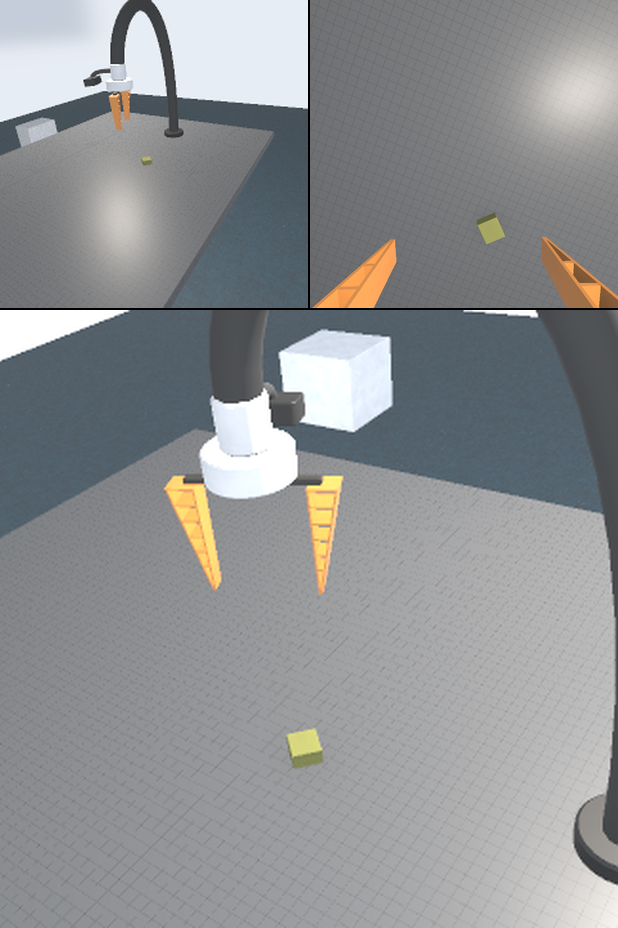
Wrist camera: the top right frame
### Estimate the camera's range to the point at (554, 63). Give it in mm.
285

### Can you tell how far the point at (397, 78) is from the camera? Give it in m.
0.291

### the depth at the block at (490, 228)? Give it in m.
0.296

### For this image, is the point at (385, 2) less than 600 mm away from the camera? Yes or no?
yes

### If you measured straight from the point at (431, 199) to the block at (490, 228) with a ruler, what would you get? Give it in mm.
99

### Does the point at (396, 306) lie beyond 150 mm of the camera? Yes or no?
yes

